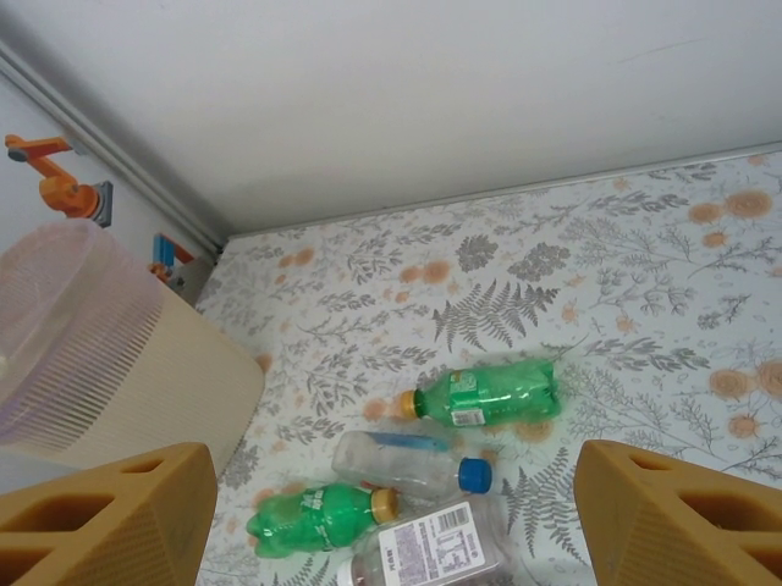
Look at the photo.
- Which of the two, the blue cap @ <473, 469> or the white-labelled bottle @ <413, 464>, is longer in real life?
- The white-labelled bottle.
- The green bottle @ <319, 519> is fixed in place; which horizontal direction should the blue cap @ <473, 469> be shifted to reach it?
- Left.
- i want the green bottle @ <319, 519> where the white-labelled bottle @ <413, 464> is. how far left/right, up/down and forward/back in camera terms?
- Right: 3.6 inches, up: 2.1 inches, back: 0.0 inches.
